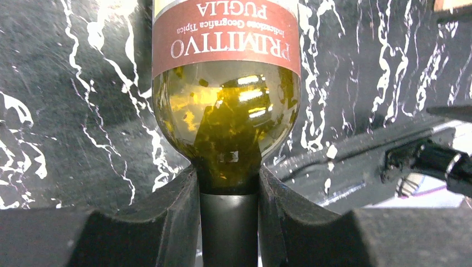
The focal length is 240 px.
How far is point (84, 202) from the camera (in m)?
0.246
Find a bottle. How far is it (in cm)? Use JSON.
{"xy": [226, 47], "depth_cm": 9.2}
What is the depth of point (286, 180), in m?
0.360
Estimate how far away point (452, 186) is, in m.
0.398
